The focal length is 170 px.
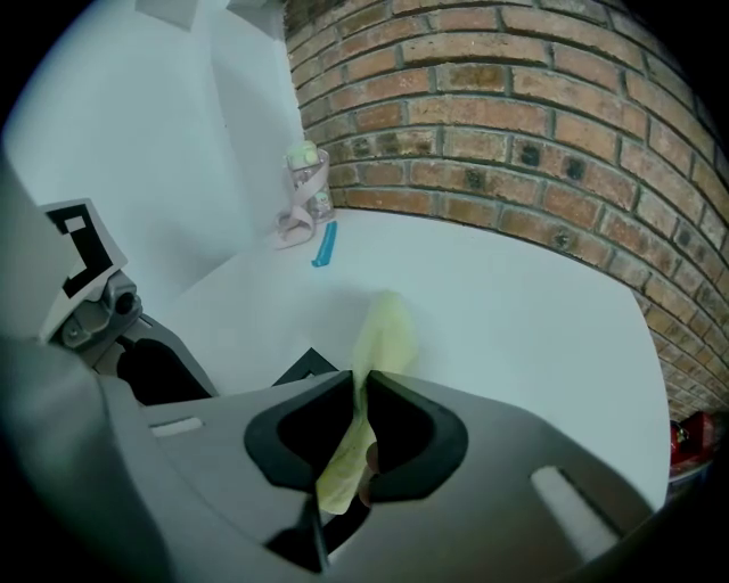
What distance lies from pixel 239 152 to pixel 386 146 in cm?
33.4

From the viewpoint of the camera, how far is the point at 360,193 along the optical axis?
391 mm

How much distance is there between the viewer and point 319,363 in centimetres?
12.8

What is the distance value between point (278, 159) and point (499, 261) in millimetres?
529

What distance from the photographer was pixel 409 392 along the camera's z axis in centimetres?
7.5

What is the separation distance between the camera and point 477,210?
0.868 feet

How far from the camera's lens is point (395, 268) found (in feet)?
0.737

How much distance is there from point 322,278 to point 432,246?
0.565 ft

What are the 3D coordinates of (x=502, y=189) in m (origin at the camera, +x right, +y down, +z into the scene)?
(0.236, -0.168, 0.217)

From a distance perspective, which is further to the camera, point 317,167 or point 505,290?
point 317,167

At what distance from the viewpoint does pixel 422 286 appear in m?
0.193

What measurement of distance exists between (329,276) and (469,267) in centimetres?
19.0

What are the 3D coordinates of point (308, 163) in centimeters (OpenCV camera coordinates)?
(-11.3, -25.8, 29.6)

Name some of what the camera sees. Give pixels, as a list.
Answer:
- yellow cloth (385,329)

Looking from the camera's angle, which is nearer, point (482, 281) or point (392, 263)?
point (482, 281)

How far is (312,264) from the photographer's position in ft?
0.839

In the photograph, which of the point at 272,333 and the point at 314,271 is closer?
the point at 272,333

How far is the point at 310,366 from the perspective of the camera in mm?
128
